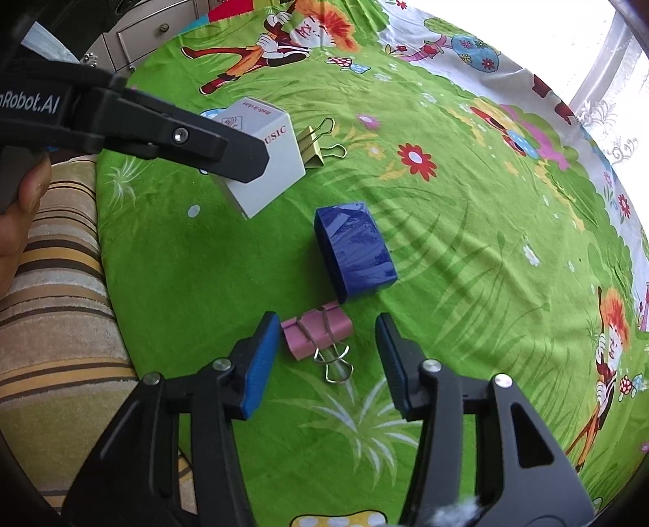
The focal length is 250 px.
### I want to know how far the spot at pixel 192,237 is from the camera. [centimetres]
Approximately 14.5 cm.

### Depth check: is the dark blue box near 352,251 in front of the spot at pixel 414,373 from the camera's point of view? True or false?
false

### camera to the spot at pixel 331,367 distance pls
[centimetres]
The spot at pixel 331,367 sits about 12.1 cm away.

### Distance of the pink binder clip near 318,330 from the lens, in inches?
About 4.7 in from the camera.

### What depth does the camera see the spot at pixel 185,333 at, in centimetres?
The depth is 12.1 cm.

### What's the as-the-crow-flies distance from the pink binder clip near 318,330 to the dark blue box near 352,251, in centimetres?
It's about 4.3 cm.

